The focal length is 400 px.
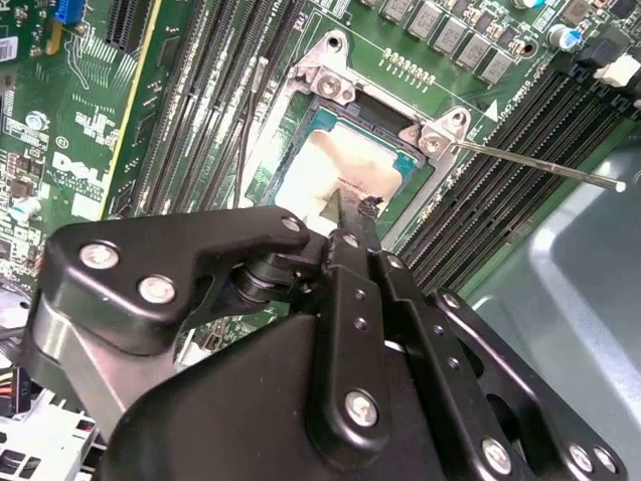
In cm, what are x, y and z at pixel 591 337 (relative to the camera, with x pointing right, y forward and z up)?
(9.6, 14.0, -3.5)

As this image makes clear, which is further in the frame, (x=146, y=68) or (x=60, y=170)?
(x=60, y=170)

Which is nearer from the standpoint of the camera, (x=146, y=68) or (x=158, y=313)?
(x=158, y=313)

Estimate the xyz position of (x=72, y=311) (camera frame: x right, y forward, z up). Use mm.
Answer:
(-40, 64, -12)

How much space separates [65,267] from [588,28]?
0.171 meters

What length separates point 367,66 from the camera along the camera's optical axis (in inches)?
5.75

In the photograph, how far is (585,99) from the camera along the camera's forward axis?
14.9cm

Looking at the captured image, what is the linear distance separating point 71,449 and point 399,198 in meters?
0.232

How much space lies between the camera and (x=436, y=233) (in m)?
0.184

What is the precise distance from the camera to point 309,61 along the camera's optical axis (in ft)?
0.474

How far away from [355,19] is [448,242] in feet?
0.335

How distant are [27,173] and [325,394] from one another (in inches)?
7.06

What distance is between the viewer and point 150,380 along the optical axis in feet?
0.209

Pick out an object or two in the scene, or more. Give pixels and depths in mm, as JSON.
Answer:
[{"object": "thin locking lever", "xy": [532, 164], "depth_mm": 115}]

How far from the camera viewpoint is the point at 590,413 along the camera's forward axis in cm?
12.9

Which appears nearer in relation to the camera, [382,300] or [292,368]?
[292,368]

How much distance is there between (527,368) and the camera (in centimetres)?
10.4

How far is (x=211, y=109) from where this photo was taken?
155 mm
